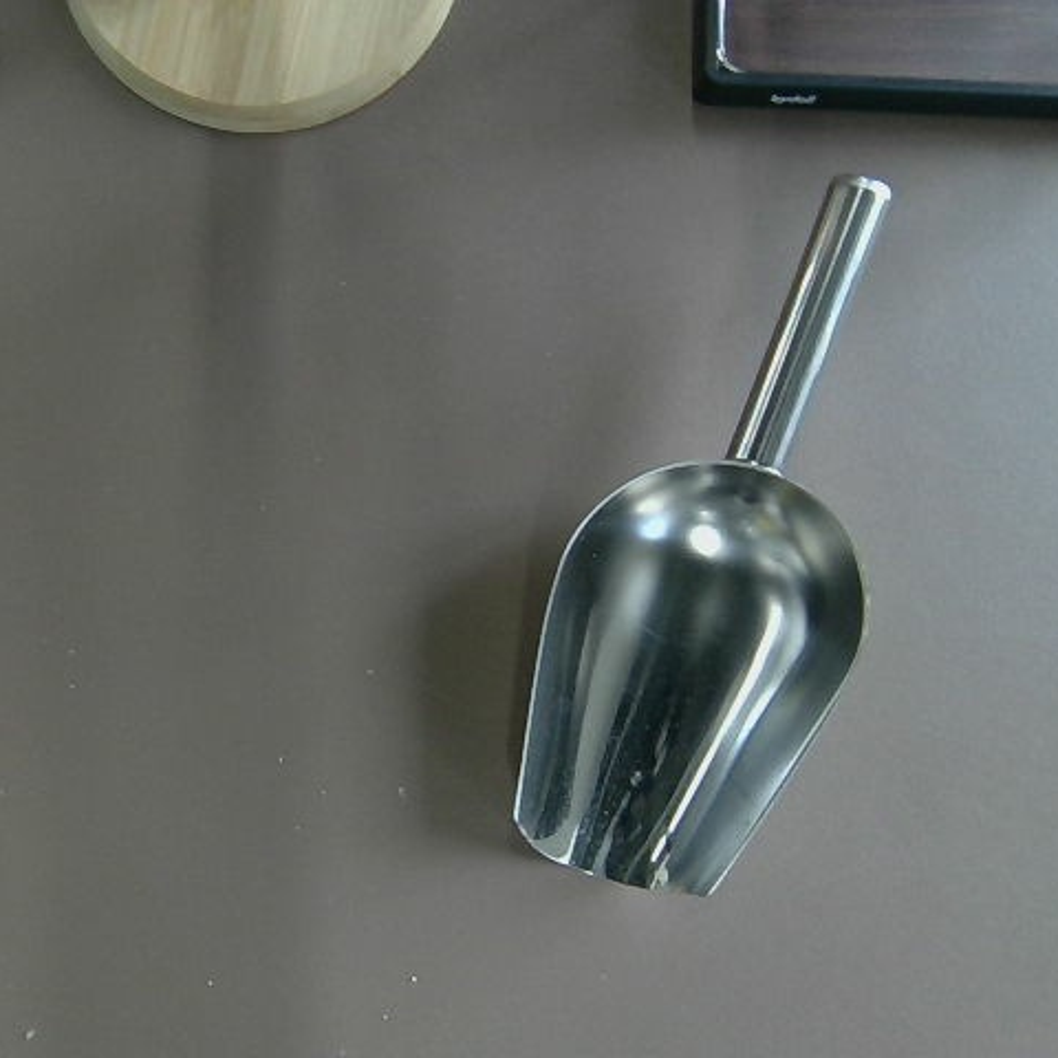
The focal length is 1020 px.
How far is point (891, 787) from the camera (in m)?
0.36
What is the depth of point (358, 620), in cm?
36.3
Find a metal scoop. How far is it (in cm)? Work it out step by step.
Pixel: (702, 627)
Opposite edges: (635, 480), (862, 594)
Apparent size = √((862 − 635)² + (594 − 480)²) = 254 px
Real size ≈ 8.0 cm
Distance = focal length × real size / apparent size = 1020 × 8.0 / 254 = 32.1 cm
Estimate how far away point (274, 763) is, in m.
0.36
